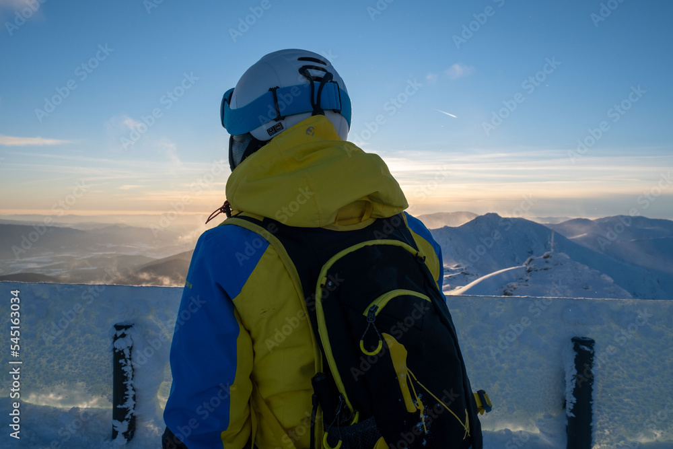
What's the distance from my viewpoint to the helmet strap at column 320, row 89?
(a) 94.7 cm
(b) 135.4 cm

a

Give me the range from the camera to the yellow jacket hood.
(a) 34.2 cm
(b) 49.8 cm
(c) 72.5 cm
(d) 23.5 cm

c

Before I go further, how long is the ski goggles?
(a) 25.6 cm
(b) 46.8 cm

a

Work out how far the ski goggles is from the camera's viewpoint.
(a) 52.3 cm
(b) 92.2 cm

b

